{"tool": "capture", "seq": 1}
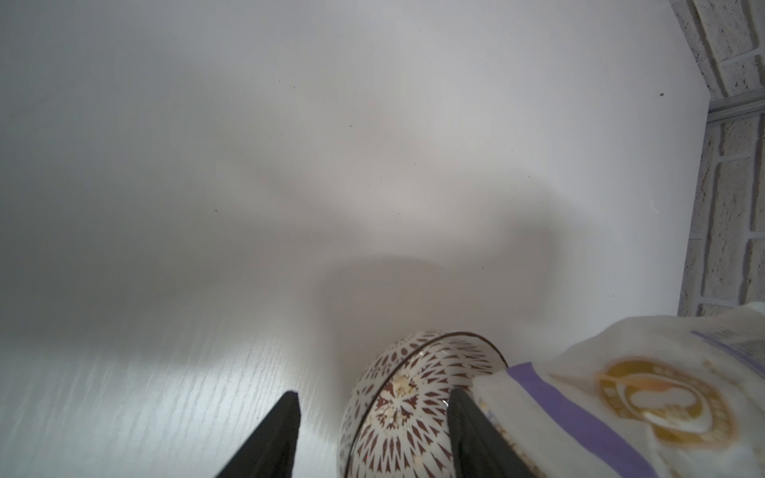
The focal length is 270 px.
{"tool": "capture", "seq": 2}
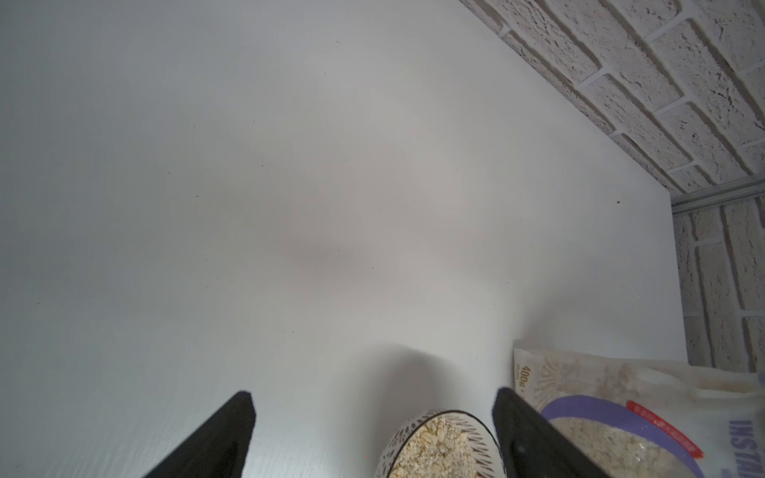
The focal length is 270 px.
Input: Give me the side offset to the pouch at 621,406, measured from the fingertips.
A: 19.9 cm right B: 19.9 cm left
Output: A
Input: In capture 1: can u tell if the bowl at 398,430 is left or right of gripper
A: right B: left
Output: A
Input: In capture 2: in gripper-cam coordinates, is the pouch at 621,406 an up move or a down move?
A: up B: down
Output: B
